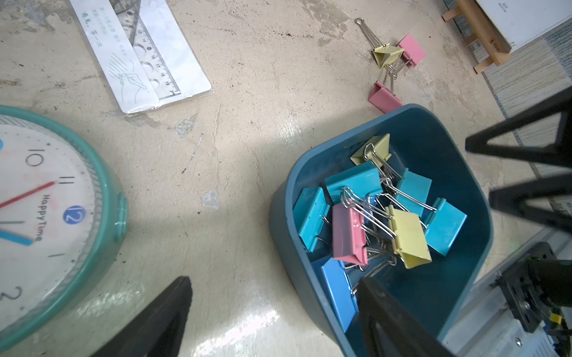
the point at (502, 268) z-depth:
30.8 centimeters
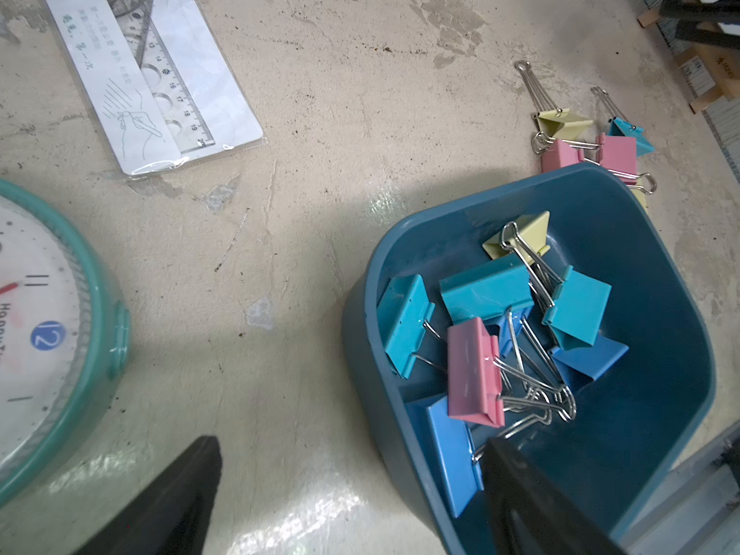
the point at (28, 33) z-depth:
15.9 centimeters
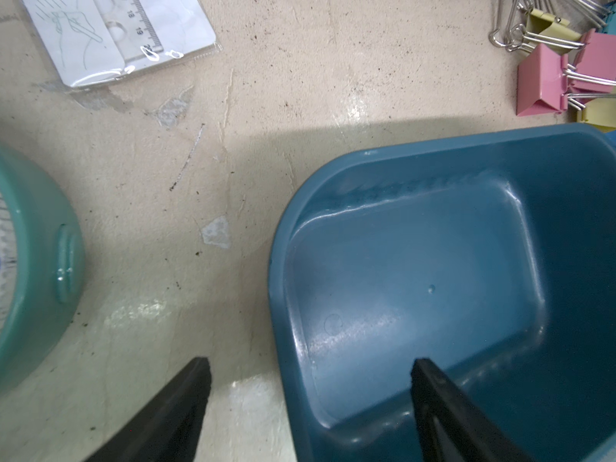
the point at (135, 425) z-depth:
6.7 centimeters
